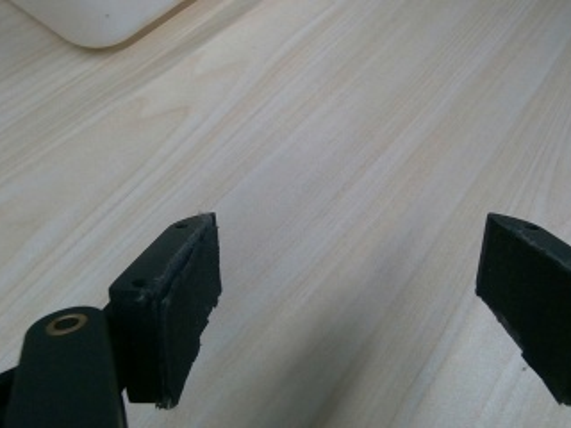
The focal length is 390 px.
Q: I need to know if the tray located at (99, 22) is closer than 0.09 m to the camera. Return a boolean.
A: False
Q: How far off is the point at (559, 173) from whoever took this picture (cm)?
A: 17.1
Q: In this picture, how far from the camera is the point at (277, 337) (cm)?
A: 14.2
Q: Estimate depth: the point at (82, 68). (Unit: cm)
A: 20.4
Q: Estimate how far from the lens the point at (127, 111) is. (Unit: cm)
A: 19.1
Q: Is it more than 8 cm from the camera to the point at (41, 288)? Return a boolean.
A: True
